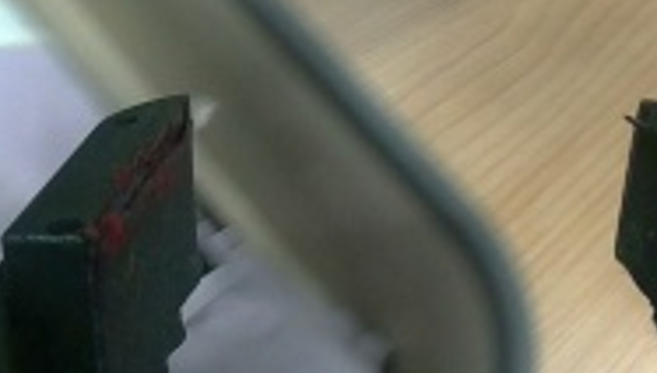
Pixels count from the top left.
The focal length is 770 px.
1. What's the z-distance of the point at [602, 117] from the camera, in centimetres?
27.6
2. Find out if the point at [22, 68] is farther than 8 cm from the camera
Yes.
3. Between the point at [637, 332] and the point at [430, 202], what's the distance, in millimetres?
128
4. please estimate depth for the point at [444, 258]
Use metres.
0.159
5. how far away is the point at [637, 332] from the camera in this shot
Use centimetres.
24.7
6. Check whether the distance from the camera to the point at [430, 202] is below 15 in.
Yes.
